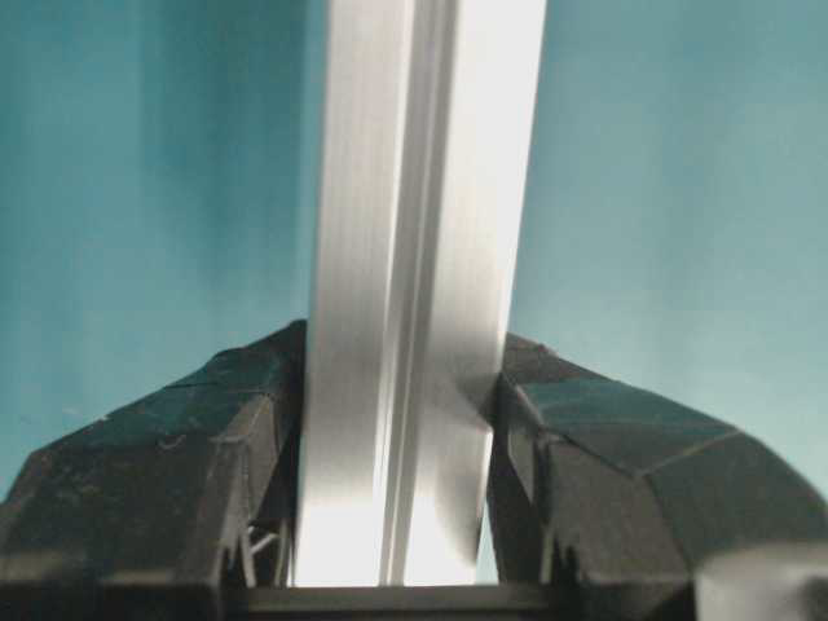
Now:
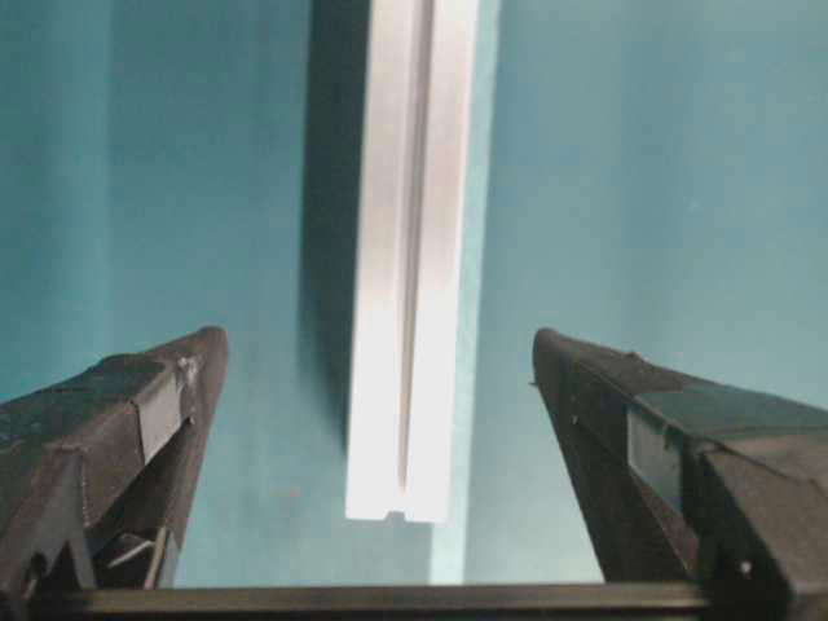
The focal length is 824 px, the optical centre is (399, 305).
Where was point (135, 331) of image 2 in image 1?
[167, 293]
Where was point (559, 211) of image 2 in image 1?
[630, 194]
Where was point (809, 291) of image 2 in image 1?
out of view
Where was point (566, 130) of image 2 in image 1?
[651, 104]
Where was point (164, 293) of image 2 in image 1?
[198, 256]
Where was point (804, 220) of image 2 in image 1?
out of view
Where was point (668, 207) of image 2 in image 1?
[748, 197]
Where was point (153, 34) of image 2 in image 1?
out of view
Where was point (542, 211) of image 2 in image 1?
[611, 193]
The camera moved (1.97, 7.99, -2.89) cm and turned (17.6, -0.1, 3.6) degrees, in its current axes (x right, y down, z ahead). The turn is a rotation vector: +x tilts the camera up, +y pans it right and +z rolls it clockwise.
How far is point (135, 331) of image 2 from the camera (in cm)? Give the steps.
Same point in image 1: (167, 293)
Lens distortion: small
With the camera's turn undone = (167, 293) rotated by (-17.6, 0.1, -3.6) degrees = (166, 569)
Disparity in y = 569 − 331 = 238 px
Pixels from centre = 569 − 305 = 264 px
Depth = (focal length × move down − pixels from centre × move ahead) / disparity = (824 × 7.99 − 264 × (-2.89)) / 238 = (6583.76 − (-762.96)) / 238 = 7346.72 / 238 = 30.9 cm
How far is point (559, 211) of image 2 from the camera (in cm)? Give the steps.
Same point in image 1: (630, 194)
Lens distortion: small
With the camera's turn undone = (630, 194) rotated by (-17.6, 0.1, -3.6) degrees = (633, 435)
Disparity in y = 435 − 211 = 224 px
Pixels from centre = 435 − 305 = 130 px
Depth = (focal length × move down − pixels from centre × move ahead) / disparity = (824 × 7.99 − 130 × (-2.89)) / 224 = (6583.76 − (-375.7)) / 224 = 6959.46 / 224 = 31.1 cm
